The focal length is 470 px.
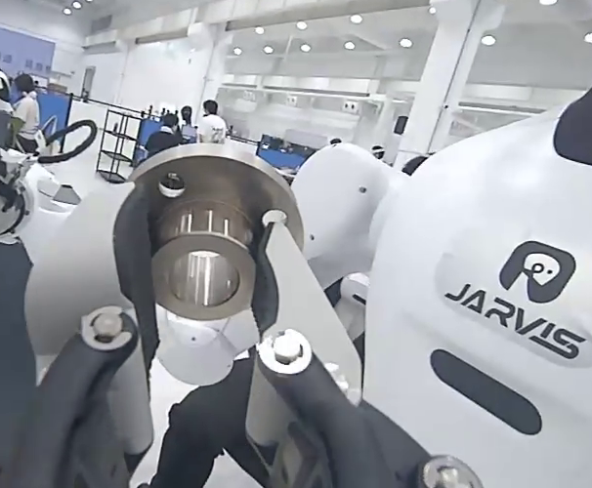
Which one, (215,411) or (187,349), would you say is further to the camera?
(215,411)

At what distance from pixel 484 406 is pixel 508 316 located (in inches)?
2.40

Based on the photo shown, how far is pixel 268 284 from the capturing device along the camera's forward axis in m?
0.12

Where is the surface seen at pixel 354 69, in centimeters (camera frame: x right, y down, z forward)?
(82.0, -247.9, 687.0)

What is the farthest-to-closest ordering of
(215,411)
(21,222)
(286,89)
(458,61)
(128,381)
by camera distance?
(286,89) > (458,61) > (215,411) > (21,222) > (128,381)

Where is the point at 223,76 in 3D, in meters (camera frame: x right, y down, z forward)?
(-1.052, -2.483, 6.810)

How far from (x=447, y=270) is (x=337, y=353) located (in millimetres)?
227

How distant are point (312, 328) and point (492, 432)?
23.7cm

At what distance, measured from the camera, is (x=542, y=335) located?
26.0cm

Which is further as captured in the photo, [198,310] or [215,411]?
[215,411]

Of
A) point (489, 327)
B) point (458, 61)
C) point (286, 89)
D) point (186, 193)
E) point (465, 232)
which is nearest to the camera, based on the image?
point (186, 193)

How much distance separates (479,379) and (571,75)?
237.90 inches

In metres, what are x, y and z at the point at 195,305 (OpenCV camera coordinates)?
(-0.029, 0.018, 0.138)

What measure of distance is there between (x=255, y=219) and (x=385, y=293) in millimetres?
237

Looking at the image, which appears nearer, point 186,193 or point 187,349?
point 186,193

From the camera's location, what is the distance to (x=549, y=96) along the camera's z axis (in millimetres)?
5552

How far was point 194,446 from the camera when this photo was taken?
3.925 feet

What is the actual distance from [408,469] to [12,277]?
120.3cm

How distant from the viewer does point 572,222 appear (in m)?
0.28

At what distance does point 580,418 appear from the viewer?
25.0 cm

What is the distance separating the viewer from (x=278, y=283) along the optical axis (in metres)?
0.11

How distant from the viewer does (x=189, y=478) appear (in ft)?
3.94

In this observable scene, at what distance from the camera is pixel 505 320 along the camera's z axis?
0.892ft
